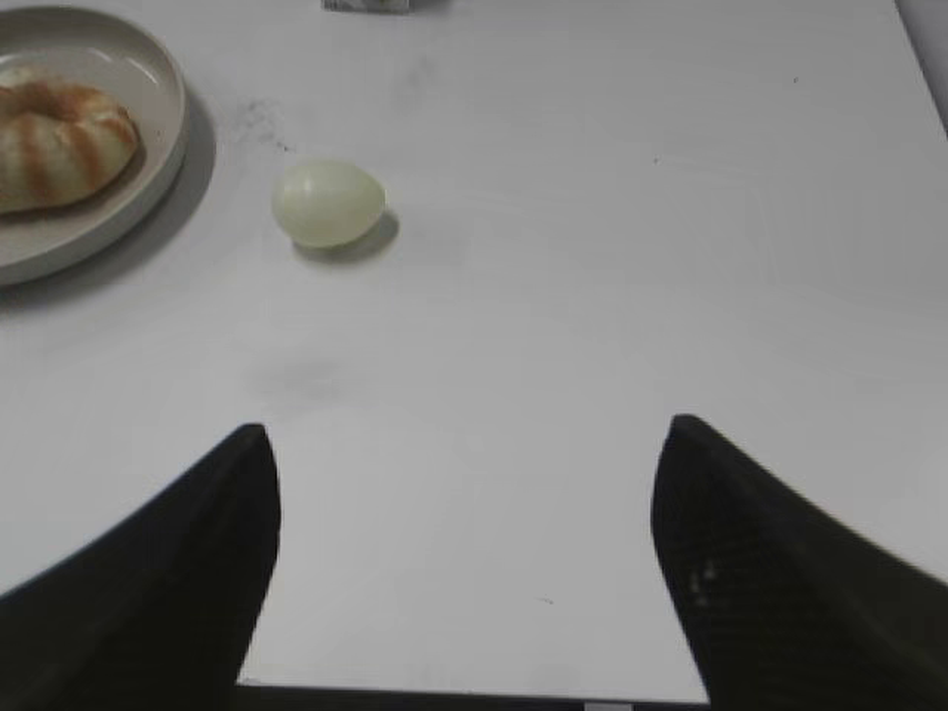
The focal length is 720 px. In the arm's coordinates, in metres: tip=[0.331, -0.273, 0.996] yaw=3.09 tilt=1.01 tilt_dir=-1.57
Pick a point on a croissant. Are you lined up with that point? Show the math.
Croissant: pixel (59, 142)
Spot straight below the gripper: (504, 678)
Offset right in the picture ~ -0.227 m
Offset up in the picture ~ 0.260 m
Picture right, in the arm's axes = (cos(yaw), sin(yaw)) = (cos(3.09), sin(3.09)) = (-0.999, 0.052)
Picture up, in the arm's axes = (-sin(yaw), cos(yaw)) = (-0.052, -0.999)
Move = offset right * picture right + offset up * picture up = -0.227 * (-0.999, 0.052) + 0.260 * (-0.052, -0.999) = (0.213, -0.272) m
Target = tip + move = (0.331, -0.273) + (0.213, -0.272) = (0.544, -0.545) m
Distance to move = sqrt(0.213**2 + (-0.272)**2) = 0.345 m
Lined up (within 0.02 m)? 0.345 >= 0.02, so no
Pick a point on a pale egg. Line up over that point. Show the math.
Pale egg: pixel (329, 200)
Spot straight below the gripper: (504, 678)
Offset right in the picture ~ -0.080 m
Offset up in the picture ~ 0.219 m
Picture right, in the arm's axes = (cos(yaw), sin(yaw)) = (cos(3.09), sin(3.09)) = (-0.999, 0.052)
Picture up, in the arm's axes = (-sin(yaw), cos(yaw)) = (-0.052, -0.999)
Move = offset right * picture right + offset up * picture up = -0.080 * (-0.999, 0.052) + 0.219 * (-0.052, -0.999) = (0.069, -0.223) m
Target = tip + move = (0.331, -0.273) + (0.069, -0.223) = (0.400, -0.496) m
Distance to move = sqrt(0.069**2 + (-0.223)**2) = 0.233 m
Already lined up (within 0.02 m)? 0.233 >= 0.02, so no
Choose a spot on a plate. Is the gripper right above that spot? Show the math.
Plate: pixel (156, 104)
Spot straight below the gripper: (504, 678)
Offset right in the picture ~ -0.205 m
Offset up in the picture ~ 0.331 m
Picture right, in the arm's axes = (cos(yaw), sin(yaw)) = (cos(3.09), sin(3.09)) = (-0.999, 0.052)
Picture up, in the arm's axes = (-sin(yaw), cos(yaw)) = (-0.052, -0.999)
Move = offset right * picture right + offset up * picture up = -0.205 * (-0.999, 0.052) + 0.331 * (-0.052, -0.999) = (0.188, -0.341) m
Target = tip + move = (0.331, -0.273) + (0.188, -0.341) = (0.519, -0.614) m
Distance to move = sqrt(0.188**2 + (-0.341)**2) = 0.389 m
Lined up (within 0.02 m)? 0.389 >= 0.02, so no
